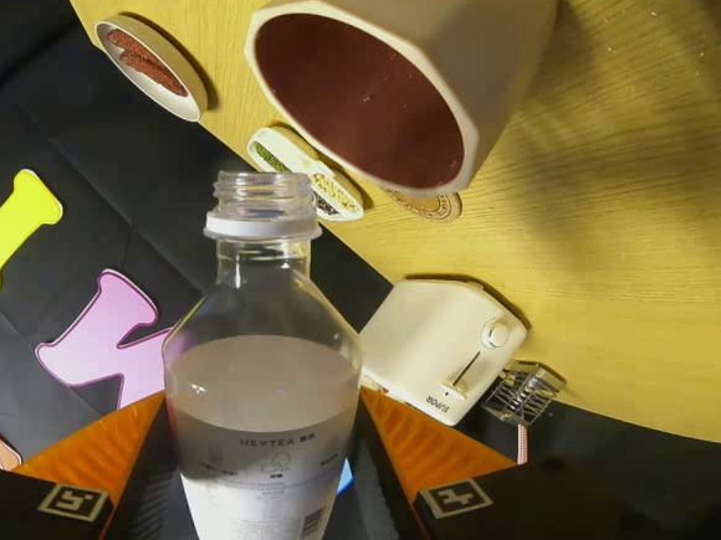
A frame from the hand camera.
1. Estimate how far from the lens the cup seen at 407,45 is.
I'd say 7.0 cm.
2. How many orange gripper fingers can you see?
Two orange fingers
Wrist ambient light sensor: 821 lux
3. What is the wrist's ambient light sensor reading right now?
The wrist's ambient light sensor reads 821 lux.
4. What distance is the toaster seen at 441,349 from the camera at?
40.6 cm, roughly.
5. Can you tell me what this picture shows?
A gripper holds an open clear bottle near a yellow wooden table with a cream toaster, a large pale vessel and small dishes on it.
